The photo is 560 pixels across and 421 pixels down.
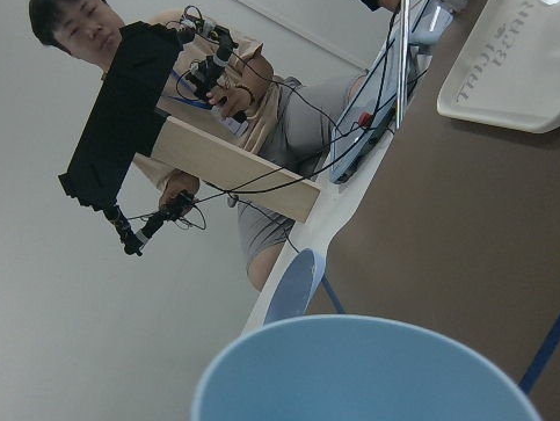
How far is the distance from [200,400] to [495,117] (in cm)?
36.0

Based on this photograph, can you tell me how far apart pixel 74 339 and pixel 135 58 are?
1.830m

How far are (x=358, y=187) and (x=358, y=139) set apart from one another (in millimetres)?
91

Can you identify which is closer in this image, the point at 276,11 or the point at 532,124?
the point at 532,124

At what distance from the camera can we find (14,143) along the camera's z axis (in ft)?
7.812

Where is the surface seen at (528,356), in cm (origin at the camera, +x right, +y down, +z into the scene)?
(14.5, 8.6, 30.9)

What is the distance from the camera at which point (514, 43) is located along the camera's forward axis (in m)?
0.473

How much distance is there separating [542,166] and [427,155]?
187 millimetres

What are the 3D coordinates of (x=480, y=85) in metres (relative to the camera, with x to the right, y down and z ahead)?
(0.189, -0.118, 0.500)

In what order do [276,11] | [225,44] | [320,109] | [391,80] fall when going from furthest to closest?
[276,11], [320,109], [225,44], [391,80]

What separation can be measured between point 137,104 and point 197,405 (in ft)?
3.622

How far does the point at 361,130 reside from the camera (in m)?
1.063

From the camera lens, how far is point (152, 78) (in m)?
1.184

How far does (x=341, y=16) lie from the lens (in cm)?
245.5

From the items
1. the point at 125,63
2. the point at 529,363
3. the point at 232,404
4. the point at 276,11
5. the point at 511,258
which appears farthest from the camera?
the point at 276,11

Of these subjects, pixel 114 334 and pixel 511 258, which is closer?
pixel 511 258

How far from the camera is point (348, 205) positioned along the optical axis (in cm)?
104.2

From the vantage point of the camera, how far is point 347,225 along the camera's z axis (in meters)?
0.681

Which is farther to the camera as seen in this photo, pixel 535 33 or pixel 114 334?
pixel 114 334

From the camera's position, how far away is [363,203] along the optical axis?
66.8 cm

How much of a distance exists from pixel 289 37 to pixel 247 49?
0.841 m

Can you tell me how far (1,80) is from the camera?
7.632ft

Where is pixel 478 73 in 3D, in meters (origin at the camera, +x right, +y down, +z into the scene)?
(0.192, -0.132, 0.514)
